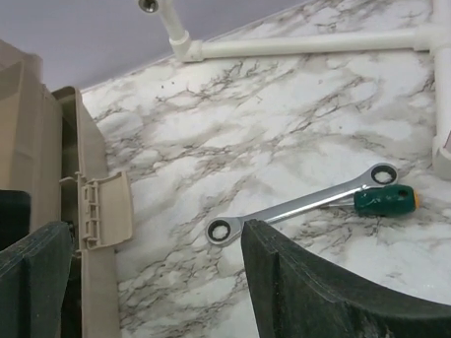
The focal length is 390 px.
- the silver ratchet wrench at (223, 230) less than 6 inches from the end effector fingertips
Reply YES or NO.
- NO
